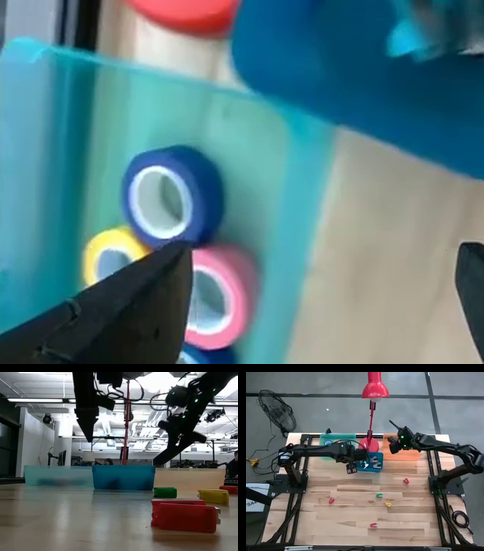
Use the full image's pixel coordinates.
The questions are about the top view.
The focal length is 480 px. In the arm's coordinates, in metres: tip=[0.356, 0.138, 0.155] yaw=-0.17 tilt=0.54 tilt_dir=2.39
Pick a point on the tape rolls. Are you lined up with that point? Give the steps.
Tape rolls: at (239, 291)
Where the gripper would land: (436, 210)
Error right in the picture: about -0.102 m
Error up in the picture: about -0.048 m
Picture right, in the arm's axes = (cos(yaw), sin(yaw)) = (cos(-0.17), sin(-0.17)) = (0.986, -0.169)
Picture up, in the arm's axes = (-sin(yaw), cos(yaw)) = (0.169, 0.986)
Move = error right * picture right + error up * picture up = -0.102 * (0.986, -0.169) + (-0.048) * (0.169, 0.986) = (-0.109, -0.030) m
Target = tip + move = (0.356, 0.138) + (-0.109, -0.030) = (0.247, 0.108) m
Length of the move = sqrt((-0.109)^2 + (-0.030)^2) = 0.113 m
Lined up (within 0.02 m)? 0.113 >= 0.02, so no
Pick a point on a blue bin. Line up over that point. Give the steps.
Blue bin: at (323, 81)
Where the gripper would land: (436, 210)
Error right in the picture: about -0.055 m
Error up in the picture: about 0.066 m
Picture right, in the arm's axes = (cos(yaw), sin(yaw)) = (cos(-0.17), sin(-0.17)) = (0.986, -0.169)
Picture up, in the arm's axes = (-sin(yaw), cos(yaw)) = (0.169, 0.986)
Move = error right * picture right + error up * picture up = -0.055 * (0.986, -0.169) + 0.066 * (0.169, 0.986) = (-0.043, 0.074) m
Target = tip + move = (0.356, 0.138) + (-0.043, 0.074) = (0.313, 0.212) m
Length of the move = sqrt((-0.043)^2 + 0.074^2) = 0.086 m
Lined up to begin with (within 0.02 m)? 0.086 >= 0.02, so no
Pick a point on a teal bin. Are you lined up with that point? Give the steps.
Teal bin: at (42, 140)
Where the gripper would land: (436, 210)
Error right in the picture: about -0.230 m
Error up in the picture: about 0.038 m
Picture right, in the arm's axes = (cos(yaw), sin(yaw)) = (cos(-0.17), sin(-0.17)) = (0.986, -0.169)
Picture up, in the arm's axes = (-sin(yaw), cos(yaw)) = (0.169, 0.986)
Move = error right * picture right + error up * picture up = -0.230 * (0.986, -0.169) + 0.038 * (0.169, 0.986) = (-0.220, 0.076) m
Target = tip + move = (0.356, 0.138) + (-0.220, 0.076) = (0.136, 0.214) m
Length of the move = sqrt((-0.220)^2 + 0.076^2) = 0.233 m
Lined up (within 0.02 m)? 0.233 >= 0.02, so no
